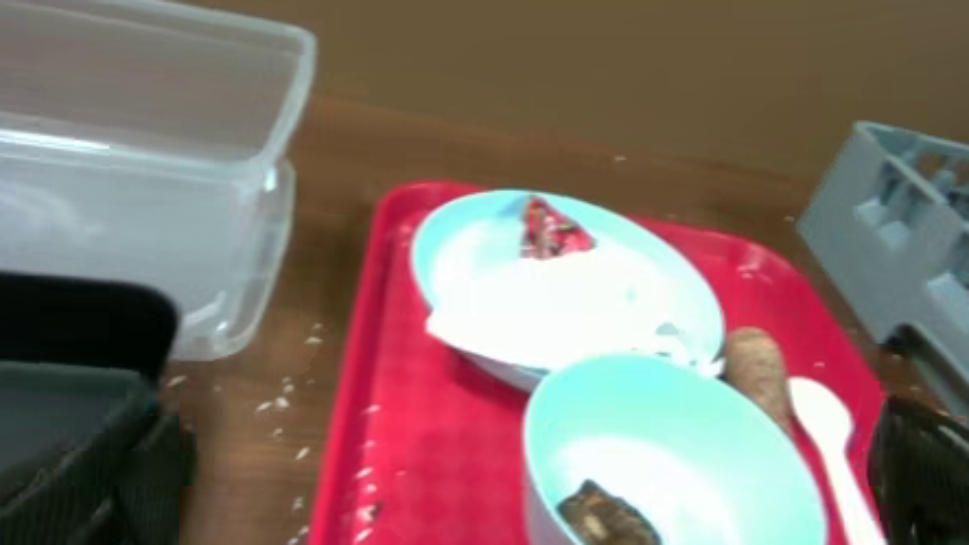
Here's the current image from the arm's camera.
Swinging the camera left or right: which one points it more away from the white spoon located at <819, 408>? -> left
Would rotating the camera to the right push the white spoon located at <819, 408> further from the centre of view? -> no
To remove the part of the pale blue bowl located at <644, 427> from the shot by discarding one half, left or right, which half goes? -> right
